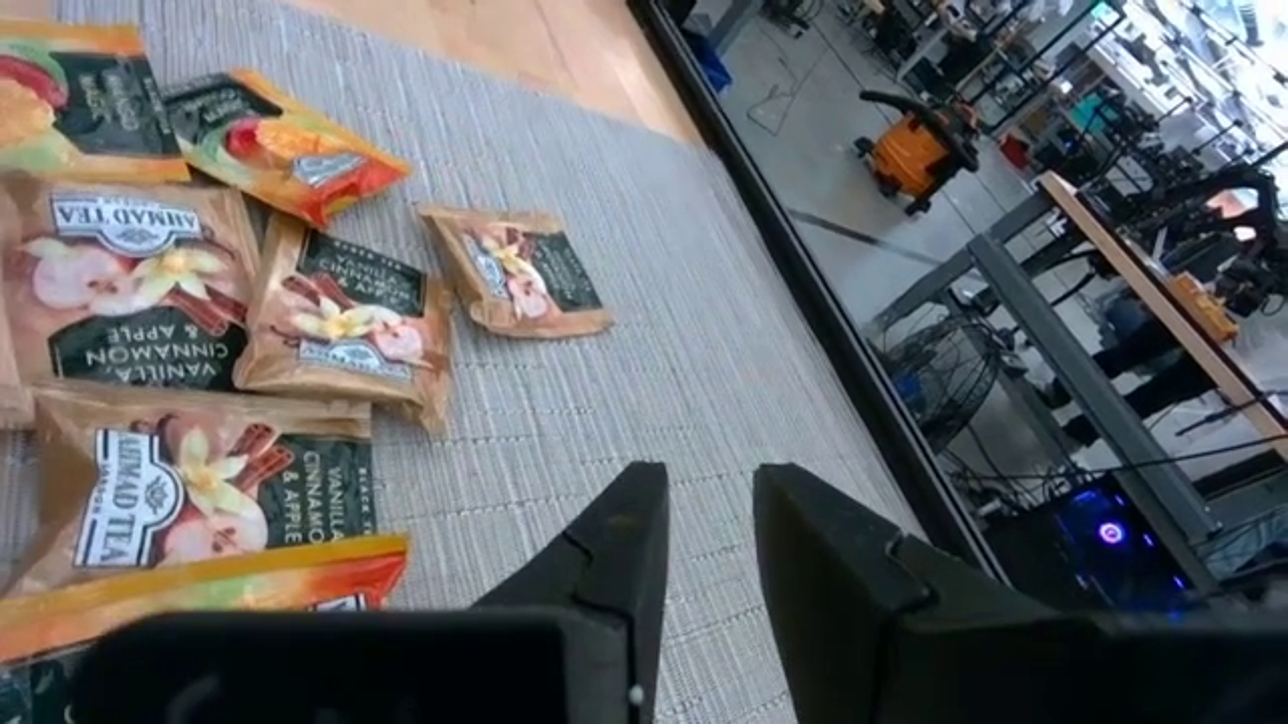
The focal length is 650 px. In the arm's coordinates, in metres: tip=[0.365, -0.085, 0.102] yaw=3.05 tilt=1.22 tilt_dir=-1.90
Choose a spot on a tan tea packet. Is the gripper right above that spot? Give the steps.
Tan tea packet: at (351, 312)
Going straight down, the gripper lands at: (475, 668)
Offset right in the picture ≈ -0.065 m
Offset up in the picture ≈ 0.097 m
Picture right, in the arm's axes = (cos(yaw), sin(yaw)) = (cos(3.05), sin(3.05)) = (-0.996, 0.091)
Picture up, in the arm's axes = (-sin(yaw), cos(yaw)) = (-0.091, -0.996)
Move = offset right · picture right + offset up · picture up = -0.065 · (-0.996, 0.091) + 0.097 · (-0.091, -0.996) = (0.056, -0.103) m
Goal = tip + move = (0.365, -0.085) + (0.056, -0.103) = (0.421, -0.188) m
Length of the move = √(0.056² + (-0.103)²) = 0.117 m
Lined up (within 0.02 m)? 0.117 ≥ 0.02, so no
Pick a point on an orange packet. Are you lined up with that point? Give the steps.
Orange packet: at (262, 141)
Going straight down, the gripper lands at: (475, 668)
Offset right in the picture ≈ -0.116 m
Offset up in the picture ≈ 0.152 m
Picture right, in the arm's axes = (cos(yaw), sin(yaw)) = (cos(3.05), sin(3.05)) = (-0.996, 0.091)
Picture up, in the arm's axes = (-sin(yaw), cos(yaw)) = (-0.091, -0.996)
Move = offset right · picture right + offset up · picture up = -0.116 · (-0.996, 0.091) + 0.152 · (-0.091, -0.996) = (0.102, -0.162) m
Goal = tip + move = (0.365, -0.085) + (0.102, -0.162) = (0.467, -0.247) m
Length of the move = √(0.102² + (-0.162)²) = 0.191 m
Lined up (within 0.02 m)? 0.191 ≥ 0.02, so no
